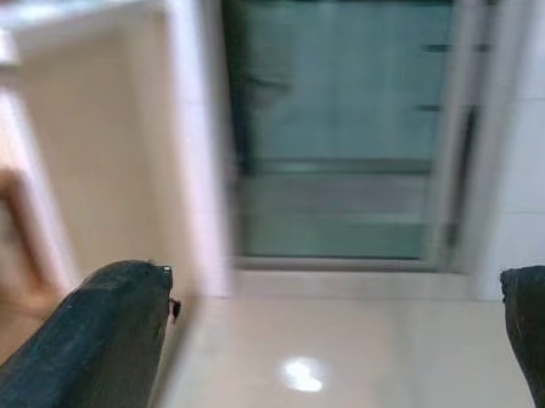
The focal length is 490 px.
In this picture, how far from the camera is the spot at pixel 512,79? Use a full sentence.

The spot at pixel 512,79 has a depth from the camera of 103.1 cm.

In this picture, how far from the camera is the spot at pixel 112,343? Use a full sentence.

The spot at pixel 112,343 has a depth from the camera of 7.2 cm.

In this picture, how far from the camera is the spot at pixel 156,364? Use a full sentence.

The spot at pixel 156,364 has a depth from the camera of 9.8 cm.

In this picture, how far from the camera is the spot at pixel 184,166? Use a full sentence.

The spot at pixel 184,166 has a depth from the camera of 112.7 cm.

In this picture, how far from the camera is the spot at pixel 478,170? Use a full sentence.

The spot at pixel 478,170 has a depth from the camera of 117.8 cm.

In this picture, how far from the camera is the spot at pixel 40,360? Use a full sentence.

The spot at pixel 40,360 has a depth from the camera of 6.4 cm.

